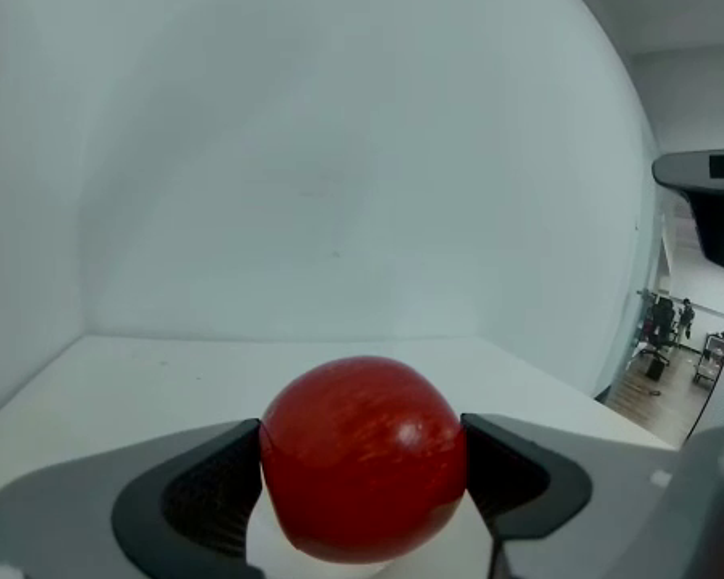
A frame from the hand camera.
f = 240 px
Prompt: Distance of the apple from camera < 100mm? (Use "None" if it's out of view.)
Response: yes

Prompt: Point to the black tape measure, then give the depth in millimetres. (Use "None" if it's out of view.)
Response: None

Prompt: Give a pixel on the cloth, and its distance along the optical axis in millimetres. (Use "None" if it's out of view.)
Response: None

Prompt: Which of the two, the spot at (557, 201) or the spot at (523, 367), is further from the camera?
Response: the spot at (557, 201)

